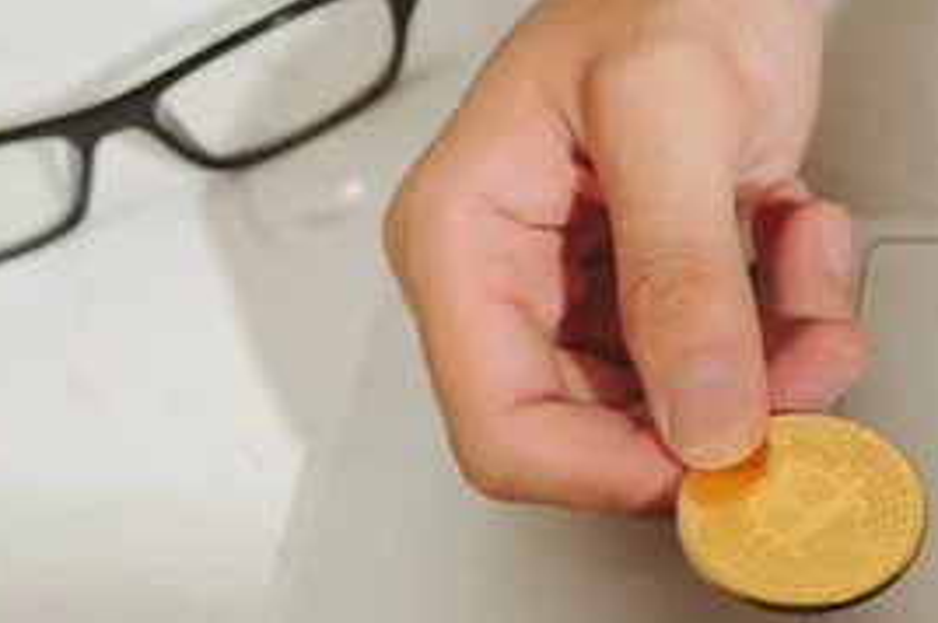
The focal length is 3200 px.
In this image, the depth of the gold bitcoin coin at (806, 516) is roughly 509 millimetres.
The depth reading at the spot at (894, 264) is 549 millimetres.
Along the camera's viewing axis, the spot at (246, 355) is 576 millimetres out.
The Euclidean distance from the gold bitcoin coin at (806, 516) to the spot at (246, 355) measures 124 millimetres.
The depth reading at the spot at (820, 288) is 530 millimetres.
